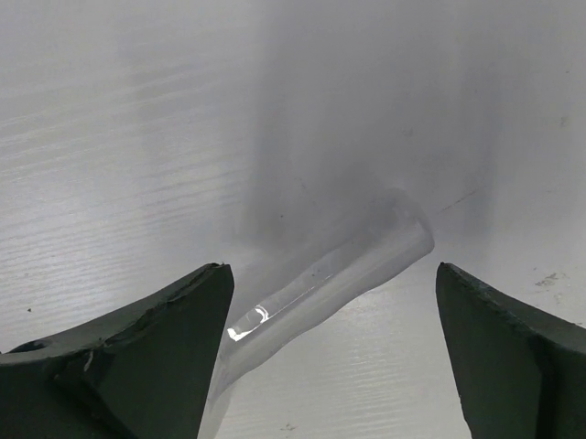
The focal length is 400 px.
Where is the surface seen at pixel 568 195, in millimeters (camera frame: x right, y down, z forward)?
(113, -10, 151)

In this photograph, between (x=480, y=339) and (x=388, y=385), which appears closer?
(x=480, y=339)

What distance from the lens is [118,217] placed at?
0.174 metres

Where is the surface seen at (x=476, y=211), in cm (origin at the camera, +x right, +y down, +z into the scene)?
(7.6, -0.3, 15.7)

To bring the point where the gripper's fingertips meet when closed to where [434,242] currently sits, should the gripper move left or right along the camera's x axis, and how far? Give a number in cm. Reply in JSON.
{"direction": "right", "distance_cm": 4.6}

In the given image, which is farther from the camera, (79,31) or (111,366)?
(79,31)

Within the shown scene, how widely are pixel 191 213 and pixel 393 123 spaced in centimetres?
8.9

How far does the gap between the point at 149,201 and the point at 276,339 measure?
83 mm

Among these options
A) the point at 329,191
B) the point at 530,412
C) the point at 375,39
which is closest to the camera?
the point at 530,412

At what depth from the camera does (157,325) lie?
0.095 meters

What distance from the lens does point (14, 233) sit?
181 millimetres

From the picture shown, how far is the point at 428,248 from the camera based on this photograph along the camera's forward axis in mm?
165

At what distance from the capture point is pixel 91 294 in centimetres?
18.8

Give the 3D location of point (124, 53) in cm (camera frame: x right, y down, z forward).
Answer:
(-6.1, -6.1, 15.2)

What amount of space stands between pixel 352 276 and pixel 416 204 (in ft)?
0.138

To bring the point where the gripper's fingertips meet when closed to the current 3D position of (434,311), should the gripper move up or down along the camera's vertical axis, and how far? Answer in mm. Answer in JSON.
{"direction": "down", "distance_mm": 22}

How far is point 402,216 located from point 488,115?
51mm

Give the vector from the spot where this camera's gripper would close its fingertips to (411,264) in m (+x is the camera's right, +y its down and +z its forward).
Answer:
(0.037, 0.000, 0.019)

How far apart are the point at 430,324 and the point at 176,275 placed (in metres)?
0.117

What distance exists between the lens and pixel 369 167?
0.156m

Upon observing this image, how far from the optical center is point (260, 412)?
20.3cm

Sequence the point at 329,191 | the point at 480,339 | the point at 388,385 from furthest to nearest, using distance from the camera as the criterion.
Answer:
1. the point at 388,385
2. the point at 329,191
3. the point at 480,339

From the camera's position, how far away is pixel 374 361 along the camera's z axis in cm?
18.6

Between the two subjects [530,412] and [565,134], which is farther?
[565,134]

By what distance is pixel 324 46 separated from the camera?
143 mm

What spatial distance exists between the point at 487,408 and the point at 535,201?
0.098 meters

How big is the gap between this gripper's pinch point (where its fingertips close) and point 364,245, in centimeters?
2.6
